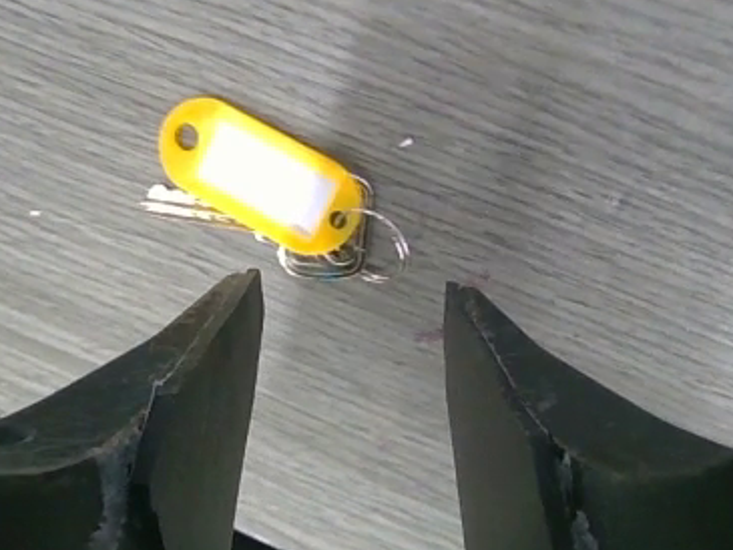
- Does the spot at pixel (x=121, y=528) or the spot at pixel (x=258, y=197) sit farther from the camera?
= spot at pixel (x=258, y=197)
- the depth at the spot at pixel (x=157, y=137) in centimetres? A rough figure will do. Just the number.
= 18
- distance camera the spot at pixel (x=529, y=139)
Report lengths in centimetres. A rough figure will do. Just the number.
= 16
- Depth of the spot at pixel (x=472, y=213) from the viewer in centimetres? A rough figure will do. Just the number.
= 17
- In this picture, how far from the camera is the spot at pixel (x=37, y=61) in centimetres? A rough figure will do. Just the number.
= 18
